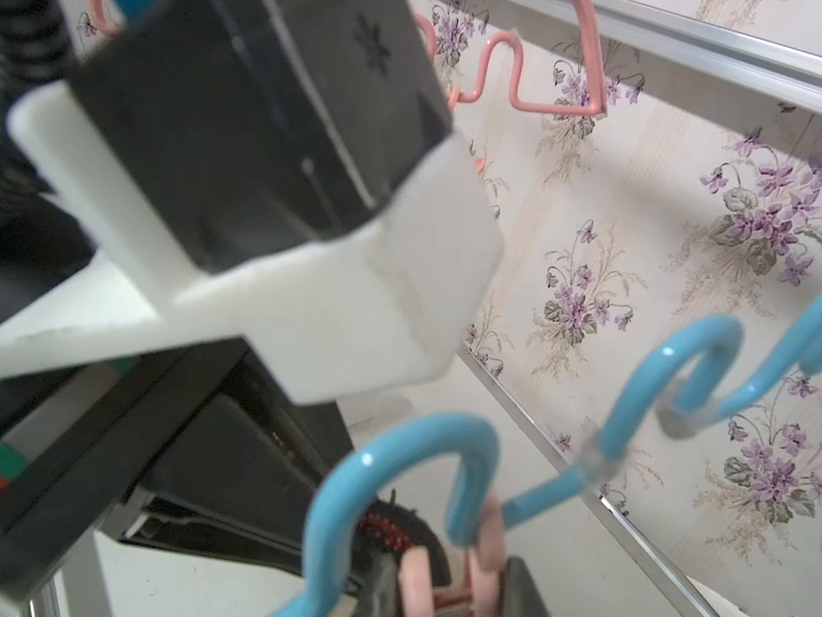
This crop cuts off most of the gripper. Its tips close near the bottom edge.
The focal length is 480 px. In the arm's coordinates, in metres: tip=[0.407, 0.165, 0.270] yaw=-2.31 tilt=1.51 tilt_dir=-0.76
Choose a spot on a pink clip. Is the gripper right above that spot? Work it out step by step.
Pink clip: pixel (450, 614)
Where the gripper would land: (446, 584)
Gap right in the image ≈ -0.001 m
Gap up in the image ≈ -0.008 m
Image right, in the arm's axes = (cos(yaw), sin(yaw)) = (cos(-2.31), sin(-2.31)) = (-0.674, -0.739)
Image up, in the arm's axes = (-sin(yaw), cos(yaw)) = (0.739, -0.674)
Move = gap right · image right + gap up · image up = -0.001 · (-0.674, -0.739) + (-0.008) · (0.739, -0.674) = (-0.005, 0.006) m
Goal = tip + move = (0.407, 0.165) + (-0.005, 0.006) = (0.402, 0.171) m
Length of the move = √((-0.005)² + 0.006²) = 0.008 m
Lined up (within 0.02 m)? 0.008 < 0.02, so yes
